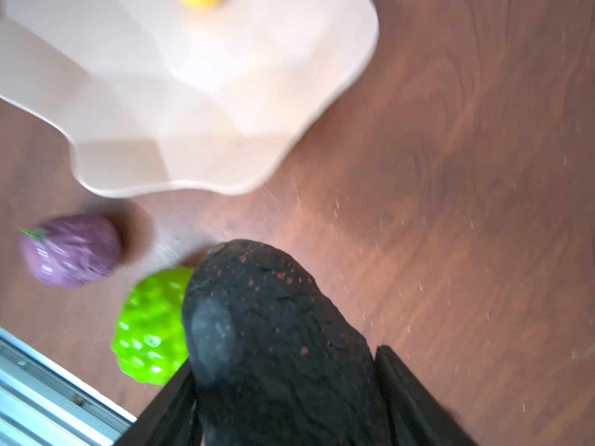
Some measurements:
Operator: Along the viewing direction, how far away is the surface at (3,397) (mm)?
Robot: 255 mm
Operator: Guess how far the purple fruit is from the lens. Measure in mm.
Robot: 185 mm
